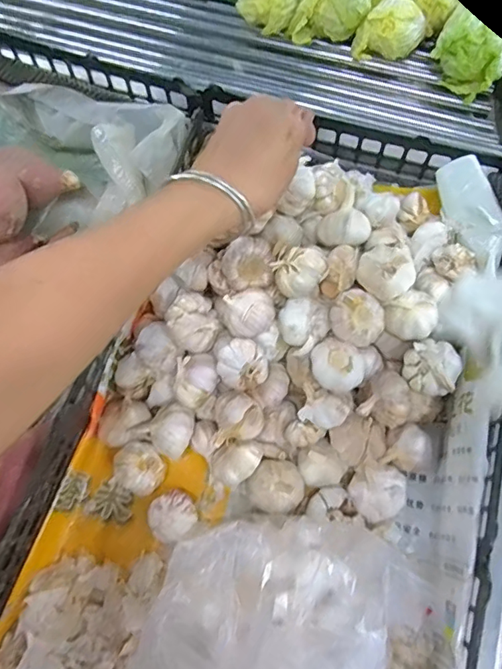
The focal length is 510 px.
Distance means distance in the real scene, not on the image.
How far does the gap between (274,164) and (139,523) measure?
0.360 metres

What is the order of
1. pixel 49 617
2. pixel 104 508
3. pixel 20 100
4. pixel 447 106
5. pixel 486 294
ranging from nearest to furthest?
pixel 486 294 → pixel 49 617 → pixel 104 508 → pixel 20 100 → pixel 447 106

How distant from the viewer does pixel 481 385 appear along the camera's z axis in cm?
42.5

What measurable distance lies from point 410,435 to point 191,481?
224 mm

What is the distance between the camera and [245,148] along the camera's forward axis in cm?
35.2

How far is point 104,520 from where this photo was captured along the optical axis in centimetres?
50.5

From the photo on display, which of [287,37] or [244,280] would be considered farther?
[287,37]

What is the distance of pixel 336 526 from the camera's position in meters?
0.440

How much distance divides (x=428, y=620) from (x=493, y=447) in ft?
0.543

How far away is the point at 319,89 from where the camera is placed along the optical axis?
86.6 centimetres

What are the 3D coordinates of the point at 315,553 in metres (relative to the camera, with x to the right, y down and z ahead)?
(0.052, 0.176, 0.404)

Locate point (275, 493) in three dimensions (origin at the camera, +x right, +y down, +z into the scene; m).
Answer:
(0.023, 0.148, 0.469)

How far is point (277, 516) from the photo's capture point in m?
0.468

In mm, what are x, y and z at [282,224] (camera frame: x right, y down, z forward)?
(30, -107, 491)

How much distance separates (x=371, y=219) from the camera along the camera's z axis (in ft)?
1.614

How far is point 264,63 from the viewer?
0.926 metres

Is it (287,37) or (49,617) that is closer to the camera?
(49,617)

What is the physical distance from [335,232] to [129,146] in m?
0.272

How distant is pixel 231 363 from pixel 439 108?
26.34 inches

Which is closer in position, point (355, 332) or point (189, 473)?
point (355, 332)

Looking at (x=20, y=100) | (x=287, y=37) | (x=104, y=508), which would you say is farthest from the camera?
(x=287, y=37)

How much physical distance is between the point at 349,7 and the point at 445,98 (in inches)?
9.68

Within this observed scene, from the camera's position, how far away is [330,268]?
1.562 feet
